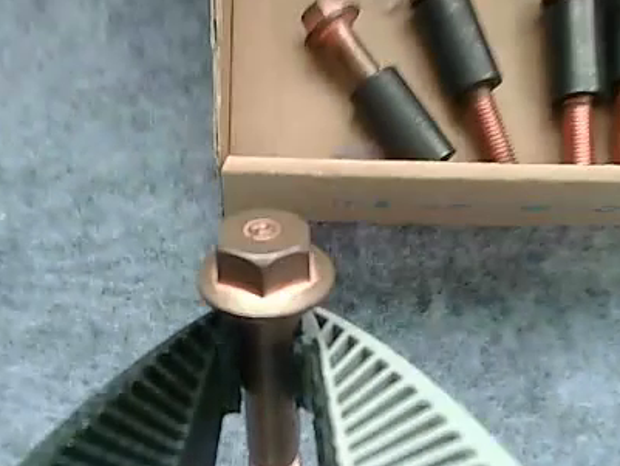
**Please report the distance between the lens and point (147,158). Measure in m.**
0.223 m.

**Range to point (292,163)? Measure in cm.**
17.3 cm.

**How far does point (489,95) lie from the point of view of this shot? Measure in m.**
0.223 m.

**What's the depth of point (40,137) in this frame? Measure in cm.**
22.1 cm.

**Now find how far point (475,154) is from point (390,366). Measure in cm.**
13.7 cm.

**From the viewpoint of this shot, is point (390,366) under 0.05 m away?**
No.

